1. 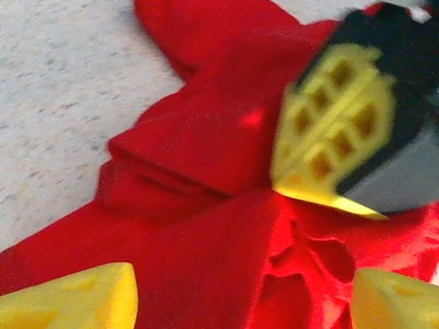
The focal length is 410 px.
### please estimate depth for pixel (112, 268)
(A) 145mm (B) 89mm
(B)

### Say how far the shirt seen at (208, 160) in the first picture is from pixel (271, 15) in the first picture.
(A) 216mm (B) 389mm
(A)

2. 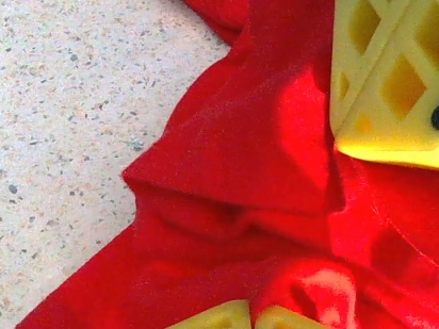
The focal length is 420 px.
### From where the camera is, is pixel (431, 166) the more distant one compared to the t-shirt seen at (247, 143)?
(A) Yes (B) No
(B)

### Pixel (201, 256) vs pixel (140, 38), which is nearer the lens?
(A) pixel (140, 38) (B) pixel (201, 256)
(B)

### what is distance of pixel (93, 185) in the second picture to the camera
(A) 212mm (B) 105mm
(A)

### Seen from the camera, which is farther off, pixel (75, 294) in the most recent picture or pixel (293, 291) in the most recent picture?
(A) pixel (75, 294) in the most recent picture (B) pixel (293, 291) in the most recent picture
(A)

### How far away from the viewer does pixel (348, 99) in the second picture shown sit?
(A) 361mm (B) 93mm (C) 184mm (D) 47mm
(B)

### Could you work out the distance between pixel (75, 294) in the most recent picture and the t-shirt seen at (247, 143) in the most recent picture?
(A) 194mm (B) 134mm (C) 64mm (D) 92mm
(D)

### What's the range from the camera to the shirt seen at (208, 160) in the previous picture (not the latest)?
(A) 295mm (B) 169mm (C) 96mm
(B)

